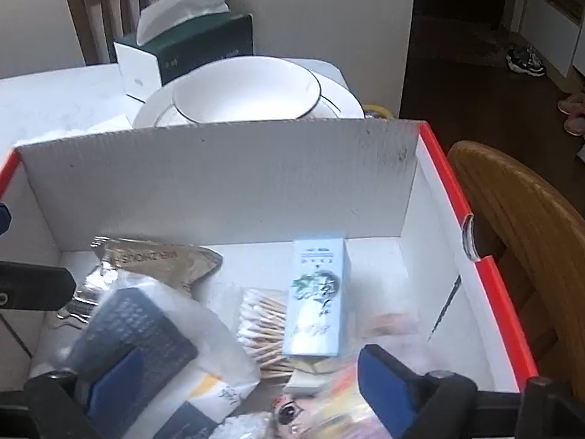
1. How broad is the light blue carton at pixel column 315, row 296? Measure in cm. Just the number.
3.1
